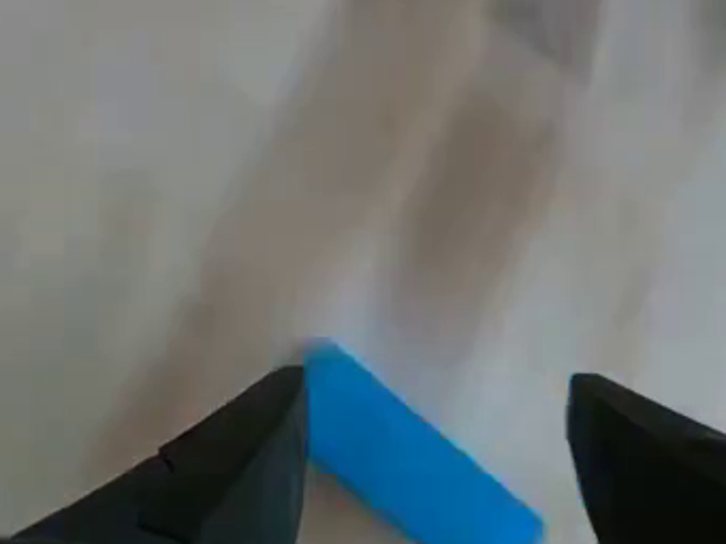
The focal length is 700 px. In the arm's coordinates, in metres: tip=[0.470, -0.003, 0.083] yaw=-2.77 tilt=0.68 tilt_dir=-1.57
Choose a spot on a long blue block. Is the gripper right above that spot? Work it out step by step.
Long blue block: at (415, 470)
Where the gripper would land: (347, 427)
Offset right in the picture: about 0.018 m
Offset up in the picture: about -0.010 m
Picture right, in the arm's axes = (cos(yaw), sin(yaw)) = (cos(-2.77), sin(-2.77)) = (-0.932, -0.363)
Picture up, in the arm's axes = (-sin(yaw), cos(yaw)) = (0.363, -0.932)
Move = offset right * picture right + offset up * picture up = 0.018 * (-0.932, -0.363) + (-0.010) * (0.363, -0.932) = (-0.020, 0.003) m
Target = tip + move = (0.470, -0.003) + (-0.020, 0.003) = (0.450, 0.000) m
Distance to move = sqrt((-0.020)^2 + 0.003^2) = 0.02022 m
Lined up (within 0.02 m)? 0.02022 >= 0.02, so no
